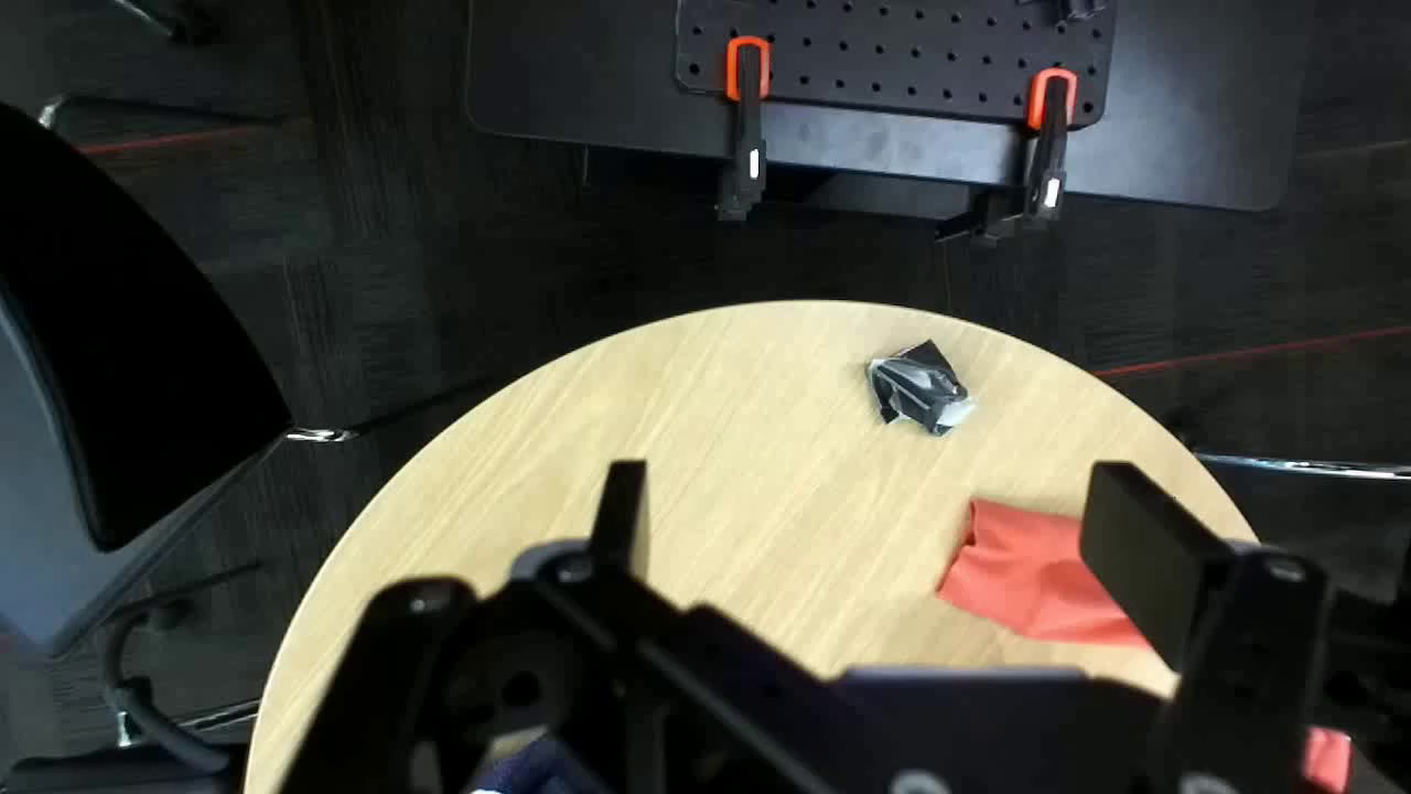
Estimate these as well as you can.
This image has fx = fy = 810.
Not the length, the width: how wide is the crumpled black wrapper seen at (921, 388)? 6.3 centimetres
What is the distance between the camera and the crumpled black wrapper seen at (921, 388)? 61.0 centimetres
